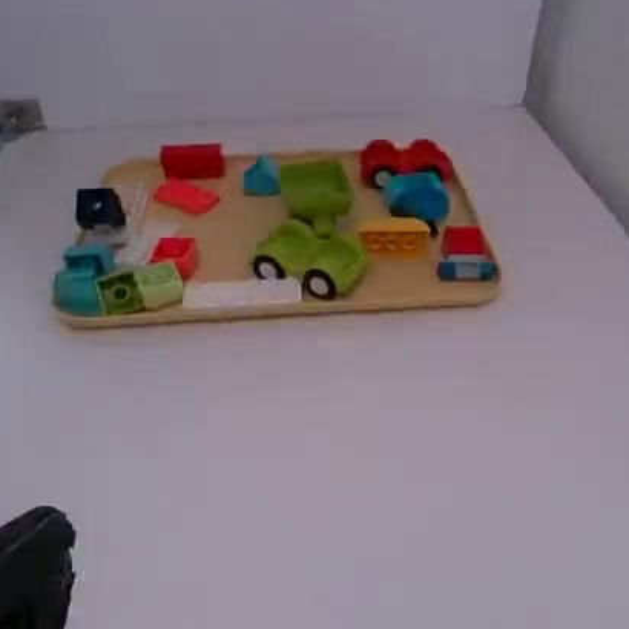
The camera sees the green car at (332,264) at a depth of 19.6 inches.
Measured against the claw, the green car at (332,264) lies left.
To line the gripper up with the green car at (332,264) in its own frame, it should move 0.9 inches left and 4.1 inches down.
